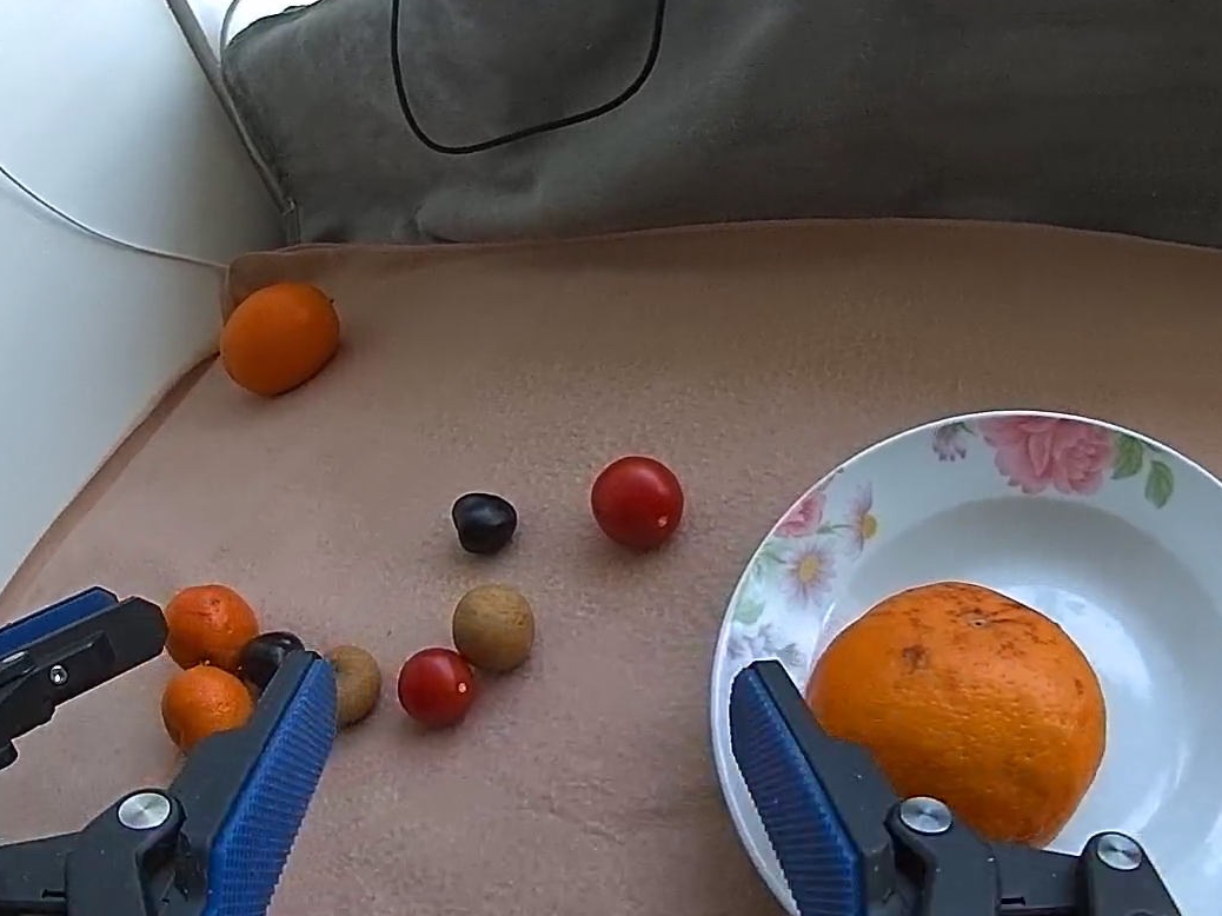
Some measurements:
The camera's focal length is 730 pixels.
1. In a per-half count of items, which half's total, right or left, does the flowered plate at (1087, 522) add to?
right
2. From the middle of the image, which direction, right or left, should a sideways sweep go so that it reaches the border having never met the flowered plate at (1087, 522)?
left
